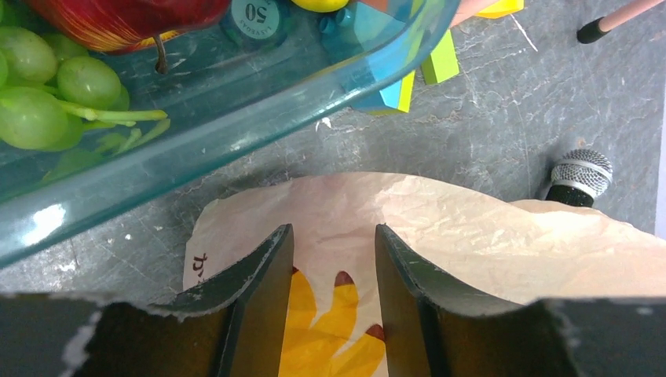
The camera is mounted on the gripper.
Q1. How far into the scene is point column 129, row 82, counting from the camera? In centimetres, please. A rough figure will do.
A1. 16 cm

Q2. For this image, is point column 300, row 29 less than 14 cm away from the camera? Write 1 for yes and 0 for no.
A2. 0

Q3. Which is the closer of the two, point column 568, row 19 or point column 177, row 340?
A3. point column 177, row 340

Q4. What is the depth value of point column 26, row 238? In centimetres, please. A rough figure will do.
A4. 8 cm

